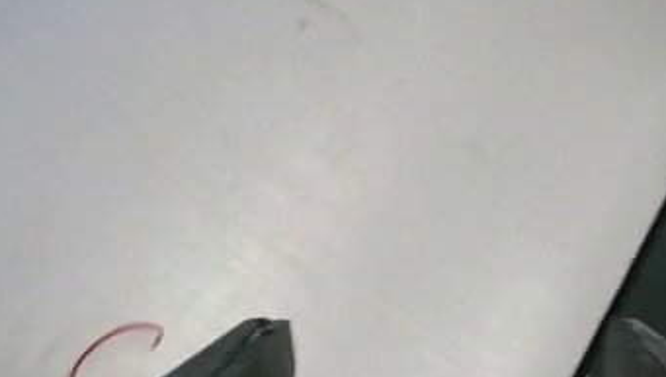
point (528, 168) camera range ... 48.0 cm.
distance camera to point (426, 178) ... 46.1 cm.
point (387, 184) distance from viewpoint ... 45.5 cm.
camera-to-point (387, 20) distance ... 48.0 cm.
